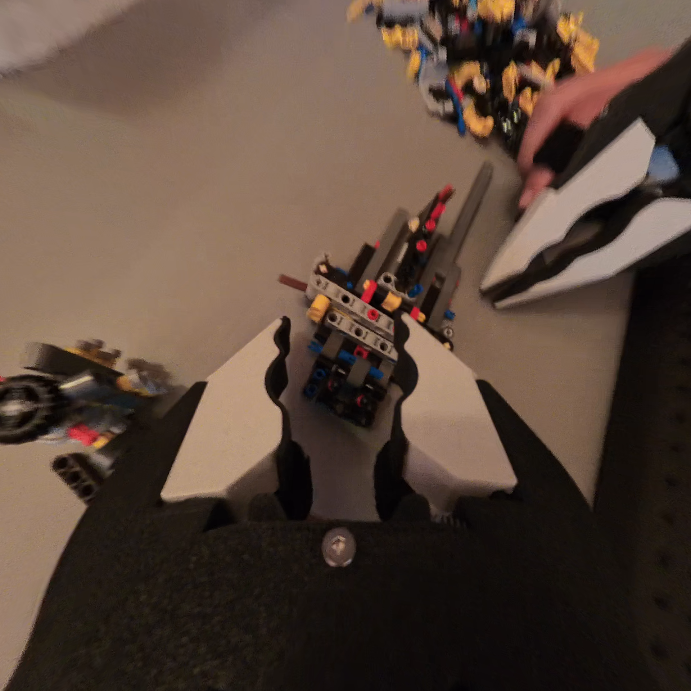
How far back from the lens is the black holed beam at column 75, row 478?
4.9 inches.

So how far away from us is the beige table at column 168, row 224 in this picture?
6.6 inches.

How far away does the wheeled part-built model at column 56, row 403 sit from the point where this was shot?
3.5 inches.

